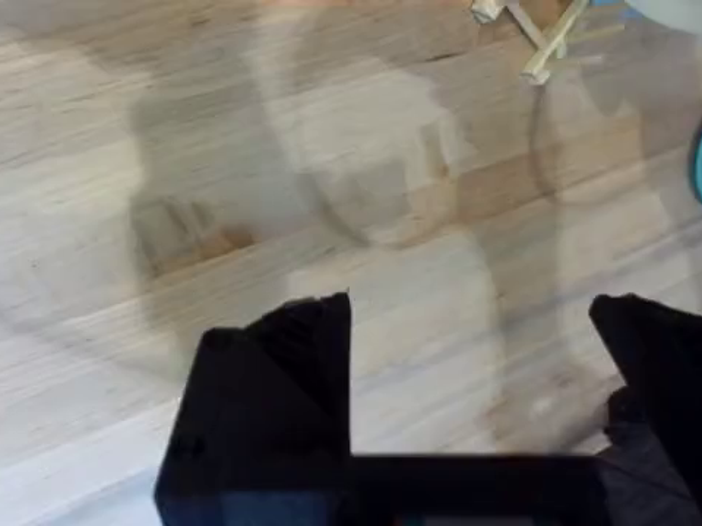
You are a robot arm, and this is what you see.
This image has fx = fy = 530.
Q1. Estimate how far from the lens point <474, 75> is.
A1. 41.2 cm from the camera.

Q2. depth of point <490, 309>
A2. That's 48.0 cm.

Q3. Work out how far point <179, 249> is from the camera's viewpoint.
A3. 36.1 cm.

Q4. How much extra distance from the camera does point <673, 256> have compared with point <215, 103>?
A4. Around 21.0 cm deeper.

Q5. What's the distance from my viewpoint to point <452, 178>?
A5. Somewhere near 42.9 cm.

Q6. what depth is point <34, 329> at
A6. Roughly 33.9 cm from the viewpoint.

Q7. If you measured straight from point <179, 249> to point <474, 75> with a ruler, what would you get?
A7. Around 25.7 cm, point to point.

